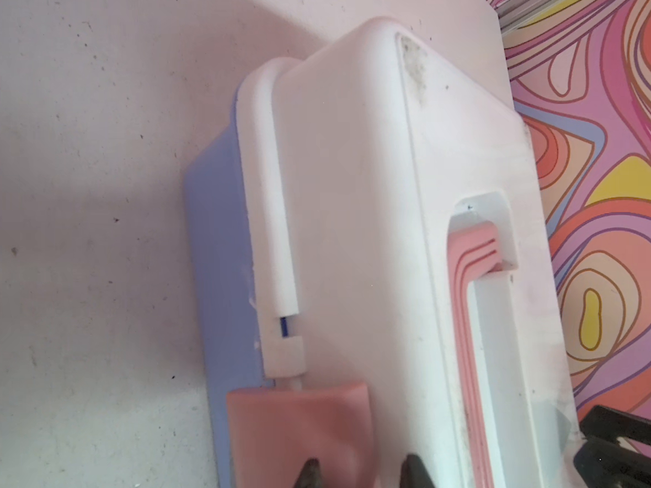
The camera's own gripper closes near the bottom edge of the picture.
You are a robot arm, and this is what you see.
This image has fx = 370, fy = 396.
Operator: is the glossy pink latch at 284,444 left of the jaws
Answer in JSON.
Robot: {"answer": true}
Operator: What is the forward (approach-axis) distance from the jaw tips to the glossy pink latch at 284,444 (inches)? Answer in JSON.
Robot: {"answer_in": 0.4}
